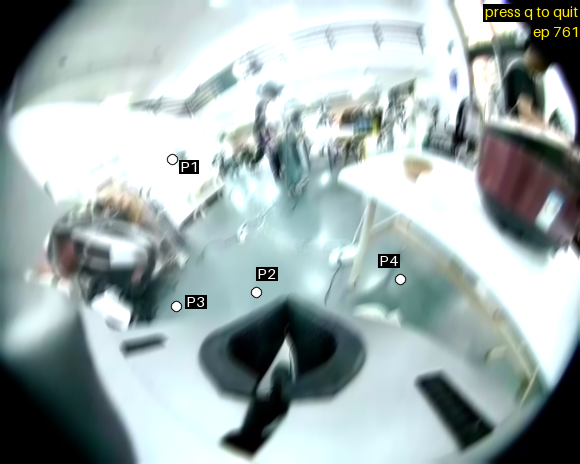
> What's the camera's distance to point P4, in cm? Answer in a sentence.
As far as I can tell, point P4 is 75.3 cm from the camera.
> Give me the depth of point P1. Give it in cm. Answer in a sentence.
The distance from the camera to point P1 is 221.5 cm.
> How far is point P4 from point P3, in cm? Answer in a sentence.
A string stretched from point P4 to point P3 would measure 198.5 cm.
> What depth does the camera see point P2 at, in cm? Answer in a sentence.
Point P2 sits 102.2 cm from the camera.
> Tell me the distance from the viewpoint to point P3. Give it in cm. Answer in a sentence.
From the viewpoint of this photo, point P3 is 106.4 cm away.
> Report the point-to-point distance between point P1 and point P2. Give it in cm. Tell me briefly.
Straight-line distance, point P1 to point P2: 318.9 cm.
